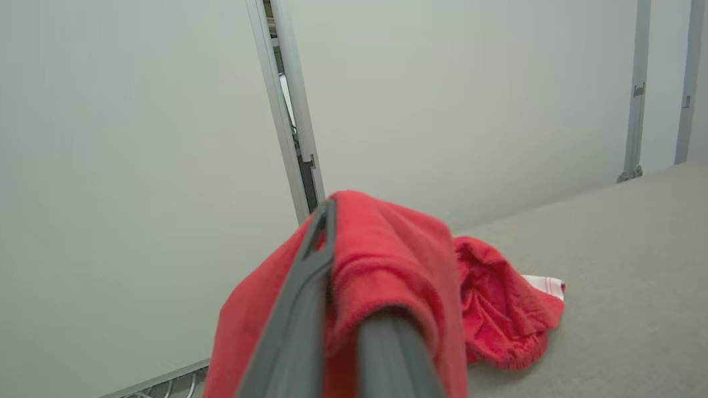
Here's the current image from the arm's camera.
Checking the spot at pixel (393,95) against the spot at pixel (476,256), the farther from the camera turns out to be the spot at pixel (393,95).
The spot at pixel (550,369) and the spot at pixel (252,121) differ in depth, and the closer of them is the spot at pixel (550,369).
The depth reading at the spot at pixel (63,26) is 19.6 inches.
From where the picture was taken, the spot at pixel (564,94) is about 35.5 inches away.
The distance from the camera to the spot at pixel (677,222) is 19.1 inches.
